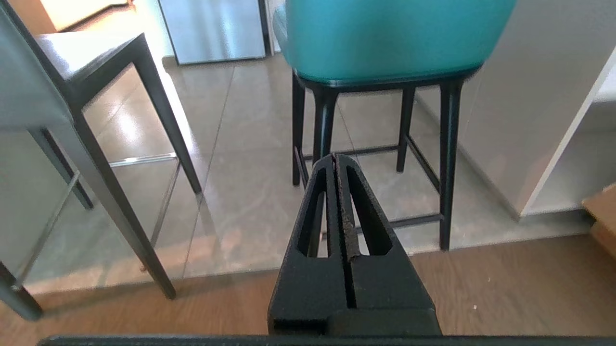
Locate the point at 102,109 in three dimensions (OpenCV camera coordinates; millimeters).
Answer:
(-1134, -350, 1674)

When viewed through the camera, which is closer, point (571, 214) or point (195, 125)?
point (571, 214)

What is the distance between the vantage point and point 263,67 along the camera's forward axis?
205.1 cm

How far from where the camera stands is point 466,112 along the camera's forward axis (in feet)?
3.497

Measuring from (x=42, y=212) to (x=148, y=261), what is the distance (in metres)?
0.602

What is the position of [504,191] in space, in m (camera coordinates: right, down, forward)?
(0.570, 0.052, 0.901)

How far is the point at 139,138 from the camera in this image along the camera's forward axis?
143.4cm

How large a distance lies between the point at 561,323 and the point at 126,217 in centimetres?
100.3

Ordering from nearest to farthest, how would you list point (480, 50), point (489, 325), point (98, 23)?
point (480, 50) → point (489, 325) → point (98, 23)

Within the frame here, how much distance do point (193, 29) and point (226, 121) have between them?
35.45 inches

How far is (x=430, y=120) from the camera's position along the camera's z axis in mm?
1434

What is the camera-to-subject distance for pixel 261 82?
1.862 m

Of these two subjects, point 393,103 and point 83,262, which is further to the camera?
point 393,103

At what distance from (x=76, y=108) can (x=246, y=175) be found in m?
0.709

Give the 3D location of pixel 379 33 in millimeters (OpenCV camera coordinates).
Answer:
(104, -209, 460)

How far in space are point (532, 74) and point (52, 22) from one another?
3494 mm

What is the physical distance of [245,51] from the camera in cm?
211.2

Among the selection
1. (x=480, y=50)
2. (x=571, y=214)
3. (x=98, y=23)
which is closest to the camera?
(x=480, y=50)

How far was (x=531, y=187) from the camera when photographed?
0.790m

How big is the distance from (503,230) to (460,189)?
19.8 centimetres

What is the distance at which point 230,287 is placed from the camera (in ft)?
2.737

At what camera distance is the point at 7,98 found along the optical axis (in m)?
0.457

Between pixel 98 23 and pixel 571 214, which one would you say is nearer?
pixel 571 214
